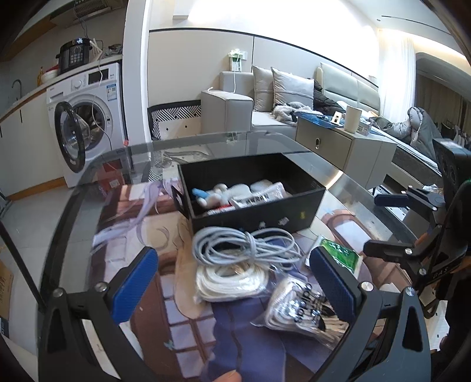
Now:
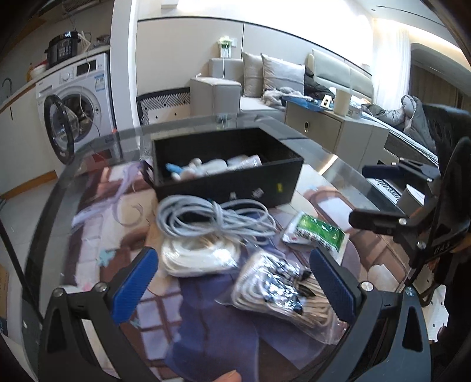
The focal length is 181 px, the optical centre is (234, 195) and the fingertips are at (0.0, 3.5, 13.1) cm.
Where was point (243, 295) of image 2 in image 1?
[276, 317]
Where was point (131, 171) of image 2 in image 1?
[152, 190]
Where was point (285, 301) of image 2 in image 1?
[310, 320]
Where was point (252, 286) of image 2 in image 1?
[283, 309]
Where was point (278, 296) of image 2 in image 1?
[305, 316]
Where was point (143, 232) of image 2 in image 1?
[172, 257]
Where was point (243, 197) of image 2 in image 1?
[270, 226]
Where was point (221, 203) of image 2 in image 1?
[252, 232]
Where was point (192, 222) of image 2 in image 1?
[223, 250]
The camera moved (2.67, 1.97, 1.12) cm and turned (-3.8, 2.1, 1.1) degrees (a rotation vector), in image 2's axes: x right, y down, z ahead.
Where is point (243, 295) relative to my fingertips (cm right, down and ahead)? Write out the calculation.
In image 1: (276, 317)
Lens distortion: too large to triangulate
Estimated depth: about 12.3 cm
Right of the camera: about 0.7 cm
Down from the camera: about 7.7 cm
From the fingertips = (right, down, depth) - fingertips = (0.7, 7.7, 12.3) - (0.0, 3.5, 13.1) = (0.7, 4.2, -0.8) cm
Is that point where the fingertips would close? no
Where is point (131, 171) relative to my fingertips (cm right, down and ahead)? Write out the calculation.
In image 1: (152, 190)
Lens distortion: too large to triangulate
Estimated depth: about 30.0 cm
Right of the camera: about -19.4 cm
Down from the camera: about -4.6 cm
From the fingertips = (right, down, depth) - fingertips = (-19.4, -4.6, 30.0) - (0.0, 3.5, 13.1) = (-19.4, -8.1, 16.9) cm
Is that point where the fingertips would close? no
